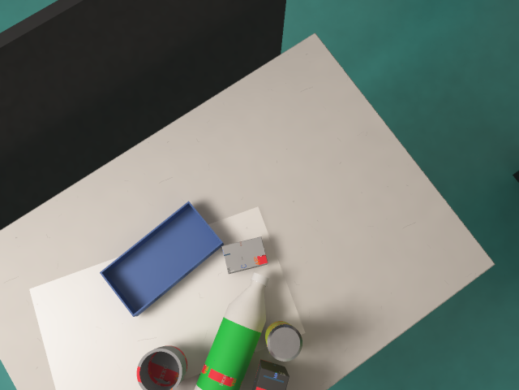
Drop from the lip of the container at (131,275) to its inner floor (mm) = 29
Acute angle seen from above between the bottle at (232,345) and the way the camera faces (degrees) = 20
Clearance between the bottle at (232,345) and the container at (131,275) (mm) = 75
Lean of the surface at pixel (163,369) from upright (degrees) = 90
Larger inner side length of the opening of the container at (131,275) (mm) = 191
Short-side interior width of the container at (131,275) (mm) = 91
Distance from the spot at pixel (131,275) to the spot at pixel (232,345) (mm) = 227
